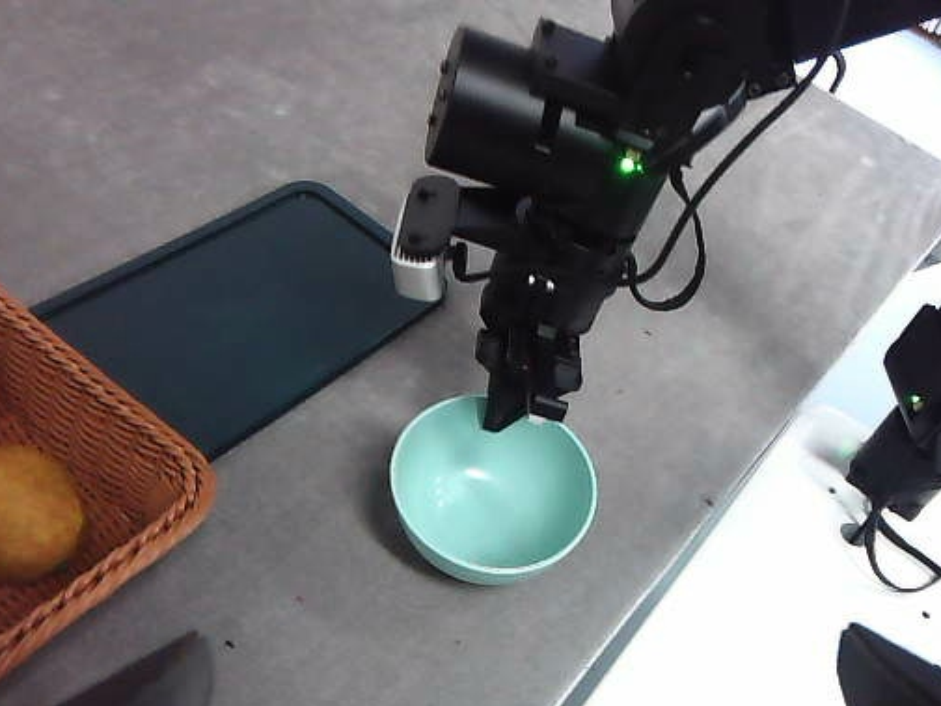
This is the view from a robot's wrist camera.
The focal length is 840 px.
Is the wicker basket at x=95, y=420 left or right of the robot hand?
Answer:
left
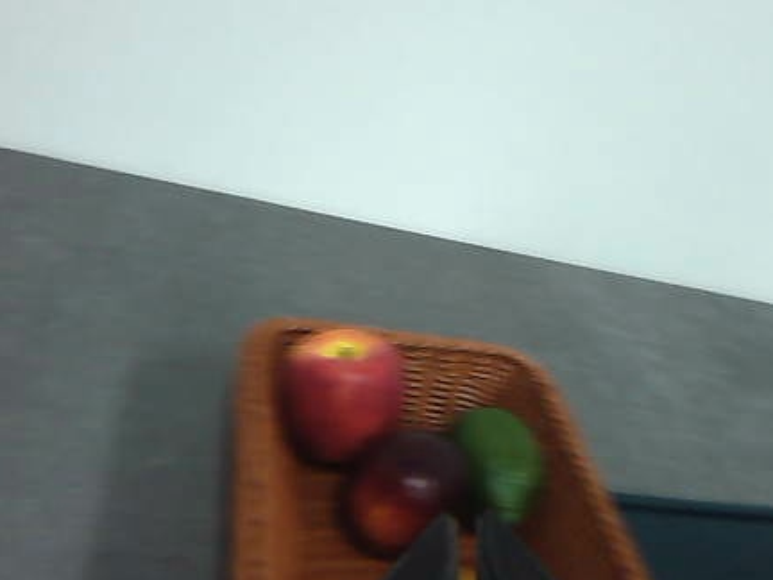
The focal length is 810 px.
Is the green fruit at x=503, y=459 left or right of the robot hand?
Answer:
right
